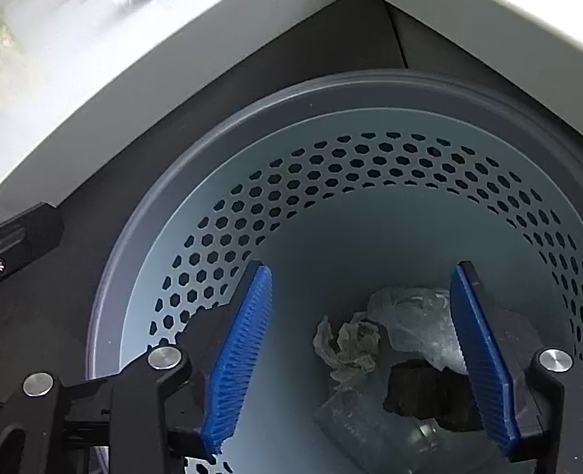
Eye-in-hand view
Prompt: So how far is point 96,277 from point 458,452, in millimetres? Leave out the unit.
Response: 308

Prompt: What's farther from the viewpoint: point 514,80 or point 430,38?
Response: point 430,38

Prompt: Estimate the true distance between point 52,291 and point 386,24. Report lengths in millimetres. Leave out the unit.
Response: 278

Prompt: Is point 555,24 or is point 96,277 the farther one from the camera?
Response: point 96,277

